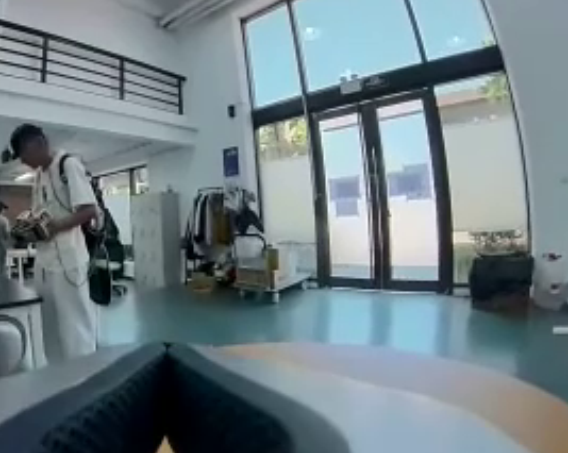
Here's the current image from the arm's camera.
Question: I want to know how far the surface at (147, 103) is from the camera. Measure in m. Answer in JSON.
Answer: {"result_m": 4.22}

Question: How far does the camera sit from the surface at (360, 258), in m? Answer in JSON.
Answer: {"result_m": 4.09}

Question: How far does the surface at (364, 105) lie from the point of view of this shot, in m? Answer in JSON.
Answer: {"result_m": 3.88}

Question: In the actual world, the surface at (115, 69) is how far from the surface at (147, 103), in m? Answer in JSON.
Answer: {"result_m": 0.72}

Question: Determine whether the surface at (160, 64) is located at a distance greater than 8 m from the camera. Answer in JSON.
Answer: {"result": false}

